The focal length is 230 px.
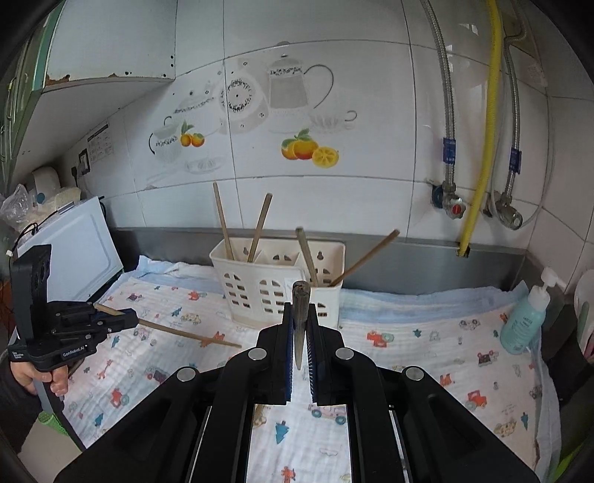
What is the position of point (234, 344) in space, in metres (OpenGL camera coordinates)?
(-0.102, -0.152, -0.350)

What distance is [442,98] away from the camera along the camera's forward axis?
0.252 m

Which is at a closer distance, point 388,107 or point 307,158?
point 388,107

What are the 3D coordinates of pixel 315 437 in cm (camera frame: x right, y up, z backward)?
(2.4, -22.6, -21.1)

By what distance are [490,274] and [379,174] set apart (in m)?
0.326

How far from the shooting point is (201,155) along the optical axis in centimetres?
40.9

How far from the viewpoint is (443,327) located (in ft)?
1.080

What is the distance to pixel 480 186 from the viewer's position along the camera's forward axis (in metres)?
0.288

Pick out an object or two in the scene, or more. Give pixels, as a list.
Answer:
- white appliance [74,245]
- blue soap bottle [527,320]
- yellow hose [488,148]

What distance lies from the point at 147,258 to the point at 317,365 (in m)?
0.655

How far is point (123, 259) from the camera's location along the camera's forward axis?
62.7 centimetres

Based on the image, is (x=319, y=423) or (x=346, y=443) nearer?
(x=346, y=443)

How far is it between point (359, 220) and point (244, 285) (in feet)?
0.768

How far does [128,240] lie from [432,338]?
819 mm

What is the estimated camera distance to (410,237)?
395 mm

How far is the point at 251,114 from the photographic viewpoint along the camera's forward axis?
1.145 ft

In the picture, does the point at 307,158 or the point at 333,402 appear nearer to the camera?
the point at 333,402

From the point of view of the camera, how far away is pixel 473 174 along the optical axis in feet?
0.975
